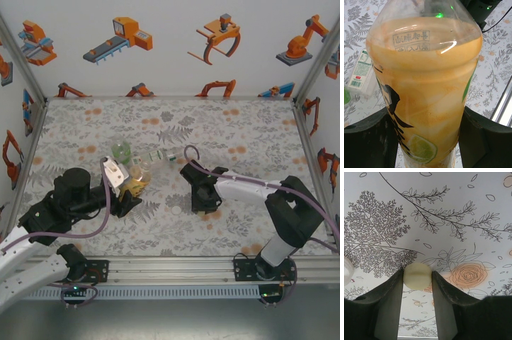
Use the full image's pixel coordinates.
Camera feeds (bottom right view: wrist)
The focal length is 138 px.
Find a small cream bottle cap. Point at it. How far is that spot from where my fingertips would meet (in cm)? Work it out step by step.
Where the fingertips would meet: at (417, 273), depth ≈ 14.9 cm
Small cream bottle cap: at (417, 275), depth ≈ 13.7 cm
Ahead = object depth − fingertip depth = 13.7 − 14.9 = -1.2 cm
Right of the fingertips ≈ 0.0 cm
Down from the fingertips ≈ 0.1 cm
Total distance = √(ahead² + right² + down²) = √((-1.2)² + 0.0² + 0.1²) = 1.2 cm
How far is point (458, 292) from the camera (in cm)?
8.5
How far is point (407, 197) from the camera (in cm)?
10.4
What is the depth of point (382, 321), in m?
0.065
